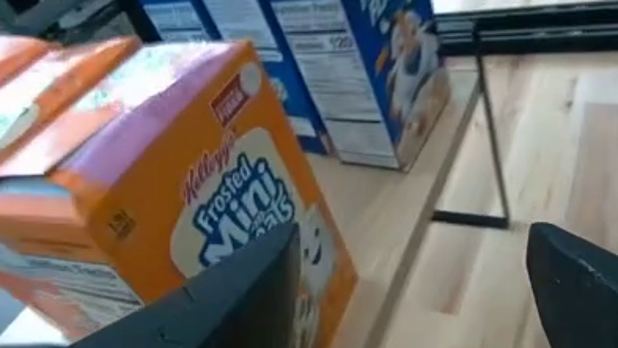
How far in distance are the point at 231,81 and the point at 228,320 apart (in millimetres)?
89

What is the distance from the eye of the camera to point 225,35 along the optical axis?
0.264 metres

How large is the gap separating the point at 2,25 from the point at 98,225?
138.85 inches

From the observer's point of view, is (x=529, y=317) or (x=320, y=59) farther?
(x=529, y=317)

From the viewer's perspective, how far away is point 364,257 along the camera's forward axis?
23.1cm

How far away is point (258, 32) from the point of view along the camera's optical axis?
245 mm

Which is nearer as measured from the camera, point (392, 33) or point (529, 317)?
point (392, 33)

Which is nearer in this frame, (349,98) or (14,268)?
(14,268)

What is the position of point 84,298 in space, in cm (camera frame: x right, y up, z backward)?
(-6.2, -3.4, -15.1)

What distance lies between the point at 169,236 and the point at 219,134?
3.0cm

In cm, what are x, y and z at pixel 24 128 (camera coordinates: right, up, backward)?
(-7.7, 1.3, -15.0)

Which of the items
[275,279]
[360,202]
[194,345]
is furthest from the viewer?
[360,202]

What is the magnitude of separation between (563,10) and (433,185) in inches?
16.65

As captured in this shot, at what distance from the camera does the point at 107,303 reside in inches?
5.53

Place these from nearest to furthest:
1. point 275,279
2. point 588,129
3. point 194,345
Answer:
point 194,345 < point 275,279 < point 588,129

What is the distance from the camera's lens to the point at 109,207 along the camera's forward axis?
0.381 ft

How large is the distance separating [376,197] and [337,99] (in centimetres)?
5.3

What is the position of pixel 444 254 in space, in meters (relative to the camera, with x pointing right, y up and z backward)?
(0.107, -0.064, -0.395)

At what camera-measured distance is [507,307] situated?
0.342m

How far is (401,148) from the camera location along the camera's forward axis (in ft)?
0.825

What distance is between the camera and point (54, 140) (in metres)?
0.132

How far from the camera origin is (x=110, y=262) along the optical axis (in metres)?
0.118

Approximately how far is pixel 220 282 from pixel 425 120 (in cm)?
20.8
